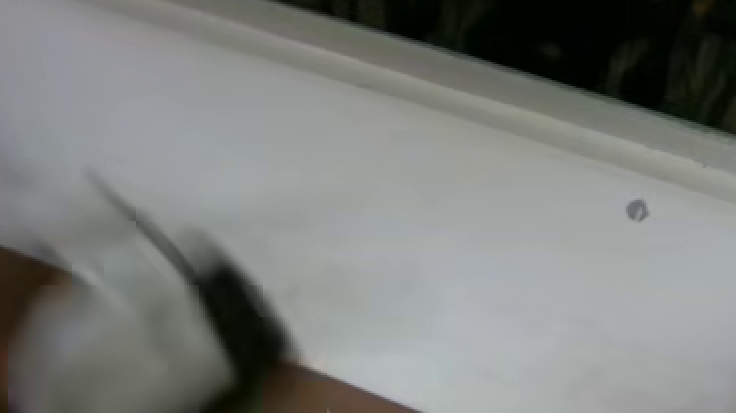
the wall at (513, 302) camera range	588 mm
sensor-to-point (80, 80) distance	673 mm
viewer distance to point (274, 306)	728 mm
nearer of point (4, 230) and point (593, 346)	Point (593, 346)
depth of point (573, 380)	603 mm
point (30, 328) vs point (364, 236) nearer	Point (364, 236)
